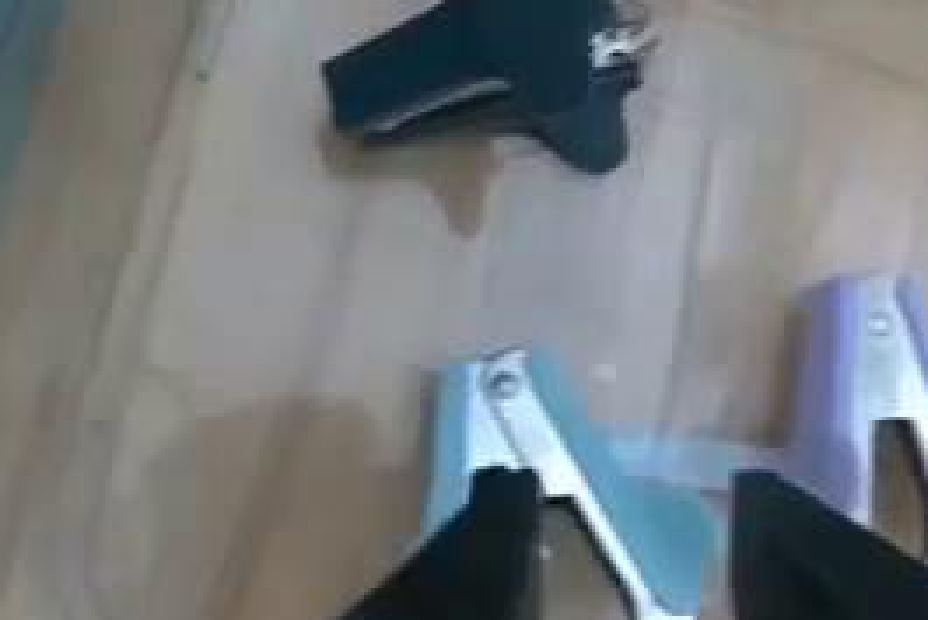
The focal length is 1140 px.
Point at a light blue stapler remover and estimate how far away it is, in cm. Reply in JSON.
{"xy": [513, 422], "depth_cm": 18.5}
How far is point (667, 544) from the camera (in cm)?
18.1
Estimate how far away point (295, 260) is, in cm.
19.7
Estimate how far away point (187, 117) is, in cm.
19.6
